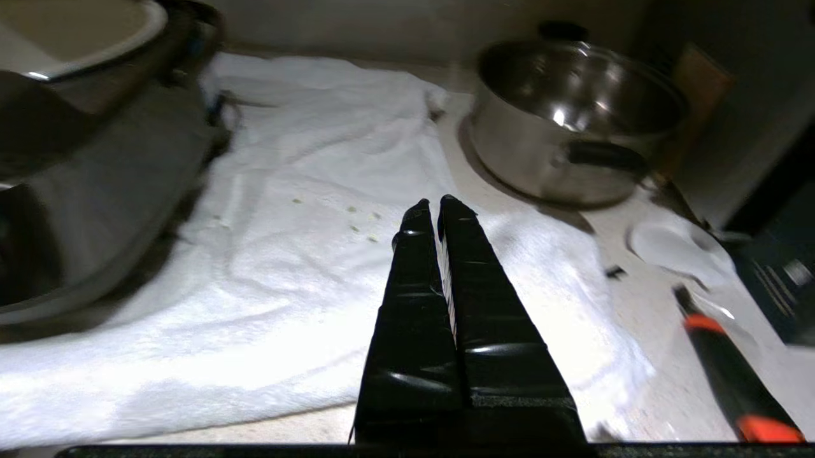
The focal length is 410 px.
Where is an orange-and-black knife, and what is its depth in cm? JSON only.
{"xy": [762, 423], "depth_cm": 30.9}
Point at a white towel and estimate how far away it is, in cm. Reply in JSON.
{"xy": [230, 345], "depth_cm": 32.3}
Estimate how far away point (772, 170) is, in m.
0.385
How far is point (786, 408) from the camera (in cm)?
34.4
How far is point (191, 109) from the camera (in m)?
0.394
